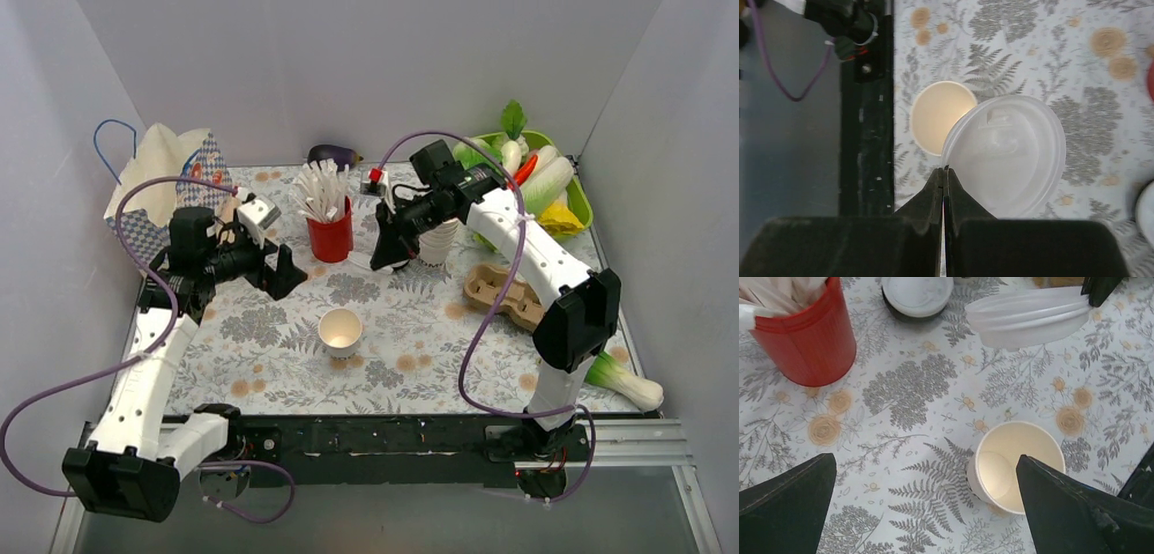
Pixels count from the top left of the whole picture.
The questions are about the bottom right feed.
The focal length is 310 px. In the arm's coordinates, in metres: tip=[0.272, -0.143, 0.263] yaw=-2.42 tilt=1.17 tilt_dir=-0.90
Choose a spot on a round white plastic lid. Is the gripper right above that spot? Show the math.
Round white plastic lid: pixel (1027, 314)
Going straight down, the gripper lands at: (905, 497)
Offset right in the picture ≈ 0.063 m
Offset up in the picture ≈ 0.096 m
Picture right, in the arm's axes = (cos(yaw), sin(yaw)) = (cos(-2.42), sin(-2.42)) = (-0.751, -0.661)
Picture up, in the arm's axes = (-sin(yaw), cos(yaw)) = (0.661, -0.751)
Move = offset right · picture right + offset up · picture up = 0.063 · (-0.751, -0.661) + 0.096 · (0.661, -0.751) = (0.016, -0.114) m
Goal = tip + move = (0.272, -0.143) + (0.016, -0.114) = (0.288, -0.257) m
Distance to move = √(0.016² + (-0.114)²) = 0.115 m
Lined up (within 0.02 m)? 0.115 ≥ 0.02, so no
